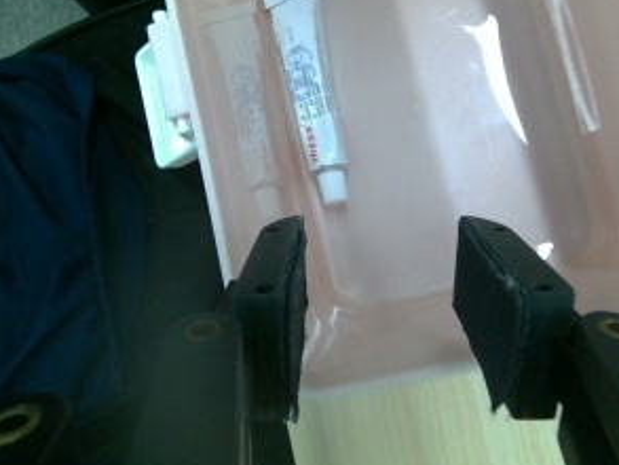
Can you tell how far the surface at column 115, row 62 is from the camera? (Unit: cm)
about 38.9 cm
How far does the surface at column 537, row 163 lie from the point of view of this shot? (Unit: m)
about 0.235 m
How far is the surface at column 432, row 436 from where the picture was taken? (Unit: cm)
about 25.3 cm
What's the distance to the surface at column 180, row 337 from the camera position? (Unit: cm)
about 7.0 cm
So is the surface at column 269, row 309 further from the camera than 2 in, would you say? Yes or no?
yes
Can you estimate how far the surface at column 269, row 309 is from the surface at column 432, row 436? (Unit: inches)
about 8.6 in
